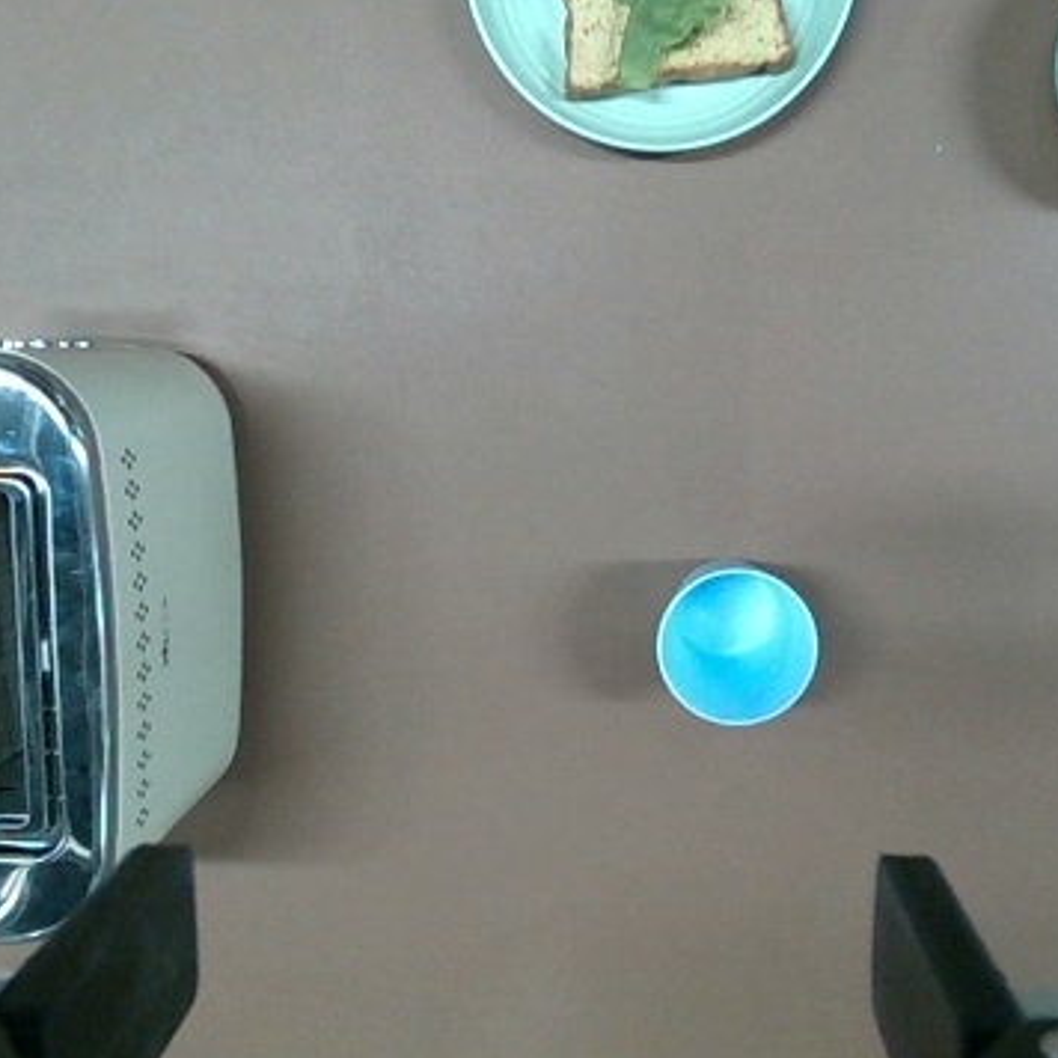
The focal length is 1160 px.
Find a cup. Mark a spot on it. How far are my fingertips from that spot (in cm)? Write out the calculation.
Where the fingertips would meet: at (537, 917), depth ~ 16.4 cm
Cup: at (735, 646), depth ~ 62.2 cm
Ahead = object depth - fingertip depth = 62.2 - 16.4 = 45.8 cm
Right of the fingertips ~ 7.8 cm
Down from the fingertips ~ 2.6 cm
Straight-line distance = sqrt(ahead**2 + right**2 + down**2) = sqrt(45.8**2 + 7.8**2 + 2.6**2) = 46.5 cm
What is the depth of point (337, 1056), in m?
0.675
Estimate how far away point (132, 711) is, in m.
0.487
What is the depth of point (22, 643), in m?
0.463
